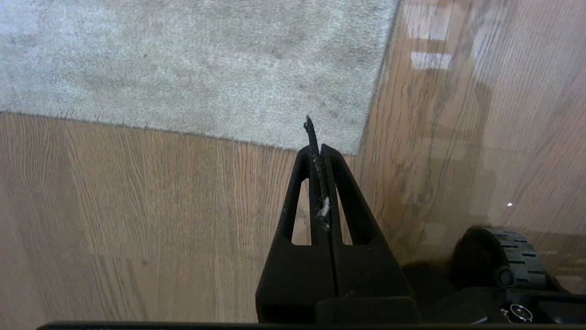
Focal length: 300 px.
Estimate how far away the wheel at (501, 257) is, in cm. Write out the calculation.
Real size ≈ 13.1 cm
Endpoints: (453, 257), (537, 258)
Apparent size = √((537 − 453)² + (258 − 257)²) = 84 px
Distance = focal length × real size ÷ apparent size = 300 × 13.1 ÷ 84 = 46.8 cm
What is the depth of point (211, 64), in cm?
42.5
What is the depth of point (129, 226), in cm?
57.1
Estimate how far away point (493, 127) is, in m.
0.459
